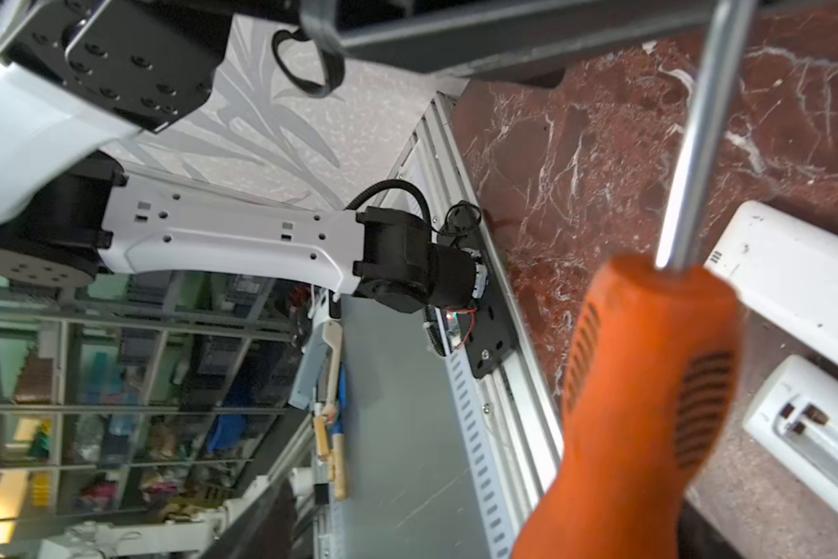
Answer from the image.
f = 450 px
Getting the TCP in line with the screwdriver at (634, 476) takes 0.9 inches right and 1.4 inches up.
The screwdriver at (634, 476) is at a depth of 2.3 inches.
